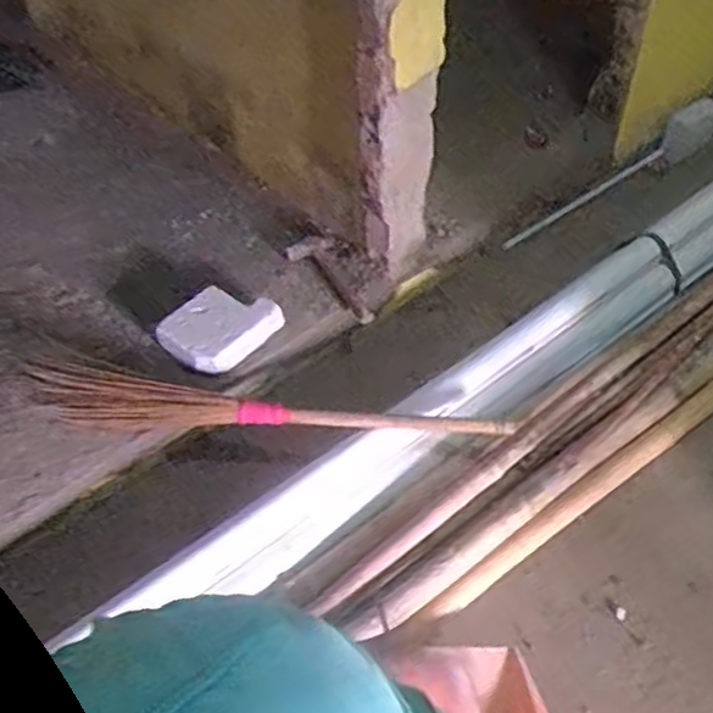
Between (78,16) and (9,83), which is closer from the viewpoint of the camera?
(78,16)

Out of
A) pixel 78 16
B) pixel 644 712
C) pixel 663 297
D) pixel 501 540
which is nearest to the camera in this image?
pixel 644 712

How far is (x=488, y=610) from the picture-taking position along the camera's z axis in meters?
1.550

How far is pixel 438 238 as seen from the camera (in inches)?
82.52

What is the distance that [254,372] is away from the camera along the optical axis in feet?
6.102

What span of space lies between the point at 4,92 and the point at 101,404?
1.084m

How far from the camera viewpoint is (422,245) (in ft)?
6.795

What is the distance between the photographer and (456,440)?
5.614ft

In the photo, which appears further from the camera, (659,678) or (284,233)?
(284,233)

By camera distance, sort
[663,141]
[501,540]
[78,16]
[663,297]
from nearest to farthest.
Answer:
[501,540], [78,16], [663,297], [663,141]

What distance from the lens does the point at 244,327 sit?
72.09 inches

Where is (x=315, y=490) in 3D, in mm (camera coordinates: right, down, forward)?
(-87, 281, 1637)

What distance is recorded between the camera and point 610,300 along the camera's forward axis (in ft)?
6.570

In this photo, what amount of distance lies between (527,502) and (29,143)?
168.1cm

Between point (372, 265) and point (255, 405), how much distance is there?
0.568 m

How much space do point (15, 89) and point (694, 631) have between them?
216.1 centimetres

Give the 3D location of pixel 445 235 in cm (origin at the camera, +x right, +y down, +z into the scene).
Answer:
(23.8, -32.2, 209.5)

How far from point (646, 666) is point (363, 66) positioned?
1317 millimetres

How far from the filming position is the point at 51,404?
5.649ft

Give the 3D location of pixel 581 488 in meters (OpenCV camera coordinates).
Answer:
(0.486, 0.284, 1.686)

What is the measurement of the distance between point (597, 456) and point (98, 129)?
5.046 feet

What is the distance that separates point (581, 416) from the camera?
5.816 ft

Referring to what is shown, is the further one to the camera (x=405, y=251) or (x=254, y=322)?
(x=405, y=251)
